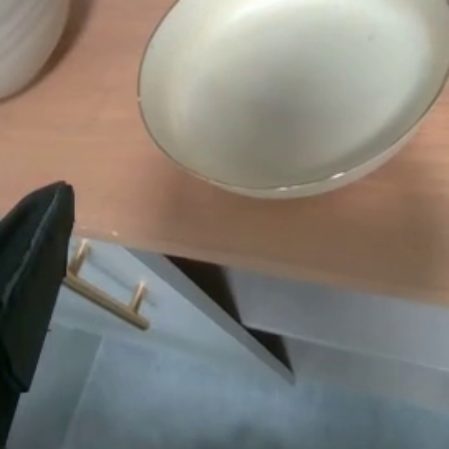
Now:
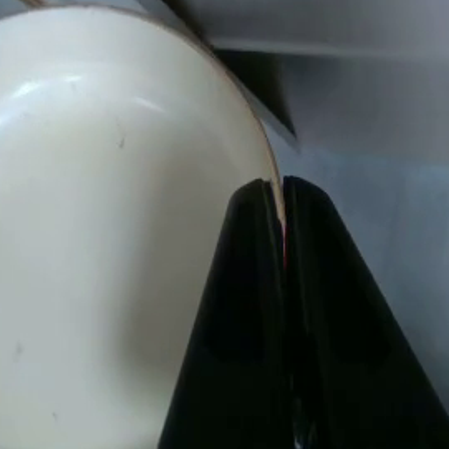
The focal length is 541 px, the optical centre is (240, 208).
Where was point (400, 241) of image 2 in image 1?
out of view
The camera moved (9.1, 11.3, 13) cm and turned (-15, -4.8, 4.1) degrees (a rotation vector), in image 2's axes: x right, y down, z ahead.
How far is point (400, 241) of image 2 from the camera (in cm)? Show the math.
Match in image 1: out of view, so can't triangulate
Depth ≈ 79.4 cm
